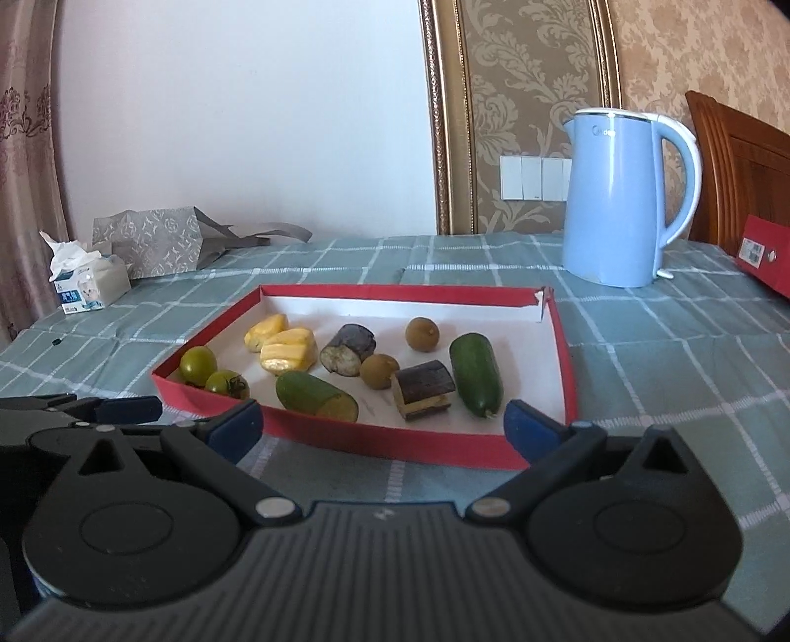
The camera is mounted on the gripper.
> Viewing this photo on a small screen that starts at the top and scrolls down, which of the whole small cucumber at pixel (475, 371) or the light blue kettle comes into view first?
The light blue kettle
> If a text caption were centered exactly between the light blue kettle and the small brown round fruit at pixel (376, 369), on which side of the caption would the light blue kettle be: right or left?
Right
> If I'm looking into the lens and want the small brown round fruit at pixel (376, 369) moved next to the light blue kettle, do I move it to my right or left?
Left
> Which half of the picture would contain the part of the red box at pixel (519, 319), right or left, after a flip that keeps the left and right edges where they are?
Right
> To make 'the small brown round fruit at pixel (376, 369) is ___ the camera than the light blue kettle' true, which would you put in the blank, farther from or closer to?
Closer to
